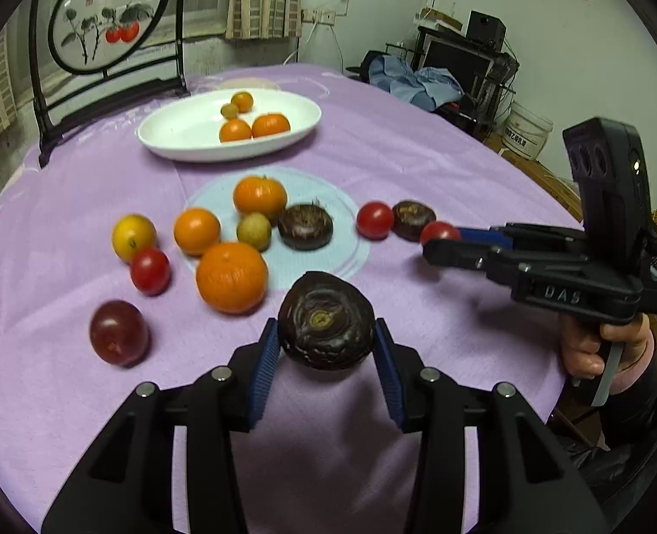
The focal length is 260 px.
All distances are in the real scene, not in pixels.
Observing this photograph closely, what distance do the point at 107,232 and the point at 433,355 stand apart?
0.28 meters

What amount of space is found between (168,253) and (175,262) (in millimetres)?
13

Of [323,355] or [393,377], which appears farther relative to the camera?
[323,355]

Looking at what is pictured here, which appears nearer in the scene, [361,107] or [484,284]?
[484,284]

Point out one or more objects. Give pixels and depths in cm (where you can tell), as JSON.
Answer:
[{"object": "purple cloth", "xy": [411, 165], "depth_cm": 29.7}, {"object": "dark brown water chestnut", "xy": [326, 321]}, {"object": "white oval plate", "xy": [171, 132], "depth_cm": 28.8}, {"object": "black-framed round painted screen", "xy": [106, 27]}]

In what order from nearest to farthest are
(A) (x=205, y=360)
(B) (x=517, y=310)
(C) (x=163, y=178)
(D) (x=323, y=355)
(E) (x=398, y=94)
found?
1. (D) (x=323, y=355)
2. (A) (x=205, y=360)
3. (B) (x=517, y=310)
4. (C) (x=163, y=178)
5. (E) (x=398, y=94)

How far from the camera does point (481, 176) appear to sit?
0.31 meters

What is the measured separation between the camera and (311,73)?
539mm

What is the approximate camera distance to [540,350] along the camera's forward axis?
14.8cm

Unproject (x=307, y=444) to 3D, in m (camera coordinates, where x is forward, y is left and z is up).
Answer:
(0.111, 0.010, -0.089)

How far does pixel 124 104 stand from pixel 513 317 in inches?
27.85

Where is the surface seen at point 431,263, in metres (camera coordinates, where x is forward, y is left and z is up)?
(0.151, -0.063, 0.002)

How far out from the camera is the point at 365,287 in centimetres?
17.9

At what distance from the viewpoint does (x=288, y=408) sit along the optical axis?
0.12m

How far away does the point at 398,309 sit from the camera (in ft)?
0.56

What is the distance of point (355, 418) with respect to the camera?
0.401 ft

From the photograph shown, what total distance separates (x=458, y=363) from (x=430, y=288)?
0.06 m

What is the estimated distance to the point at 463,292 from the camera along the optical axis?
183 millimetres
